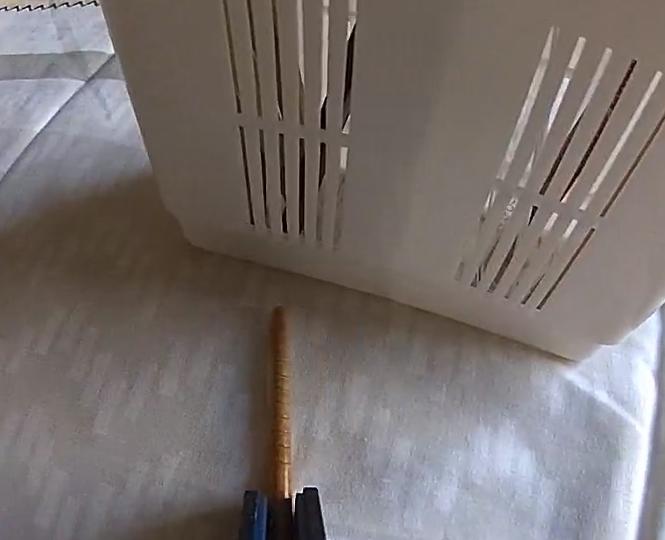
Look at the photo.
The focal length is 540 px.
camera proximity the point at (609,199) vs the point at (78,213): The point at (609,199).
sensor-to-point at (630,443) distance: 13.5 cm.
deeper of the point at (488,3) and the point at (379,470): The point at (379,470).
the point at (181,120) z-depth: 11.7 cm.
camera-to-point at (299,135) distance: 11.0 cm.
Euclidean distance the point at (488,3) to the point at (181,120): 7.2 cm.
